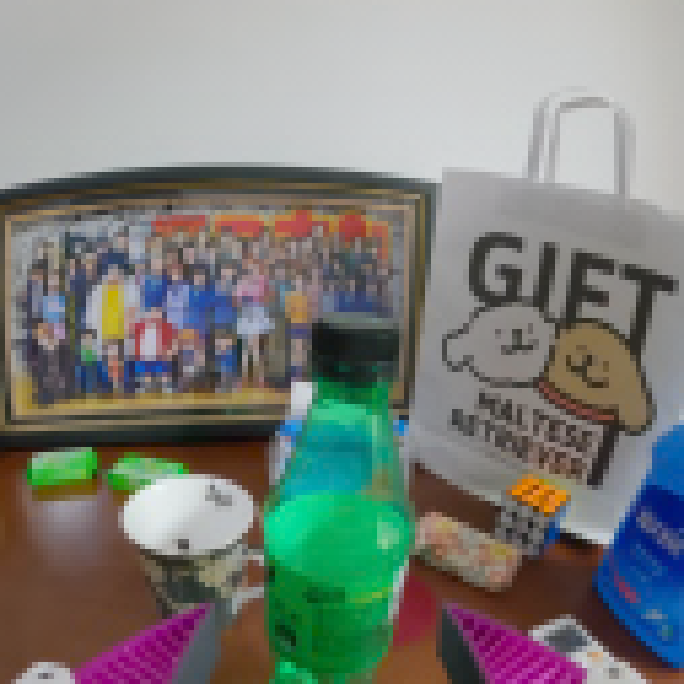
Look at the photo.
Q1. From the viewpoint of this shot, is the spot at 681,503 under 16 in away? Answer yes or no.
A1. yes

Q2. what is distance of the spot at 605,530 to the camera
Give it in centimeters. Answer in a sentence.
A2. The spot at 605,530 lies at roughly 40.4 cm from the camera.

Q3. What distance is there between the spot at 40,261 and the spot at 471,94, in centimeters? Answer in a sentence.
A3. The segment joining the spot at 40,261 and the spot at 471,94 has a length of 68.6 cm.

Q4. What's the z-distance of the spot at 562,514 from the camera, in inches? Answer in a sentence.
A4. The spot at 562,514 has a depth from the camera of 16.2 in.

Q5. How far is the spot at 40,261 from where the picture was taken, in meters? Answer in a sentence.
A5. From the viewpoint of this photo, the spot at 40,261 is 0.516 m away.

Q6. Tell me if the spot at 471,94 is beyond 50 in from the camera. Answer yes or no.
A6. no

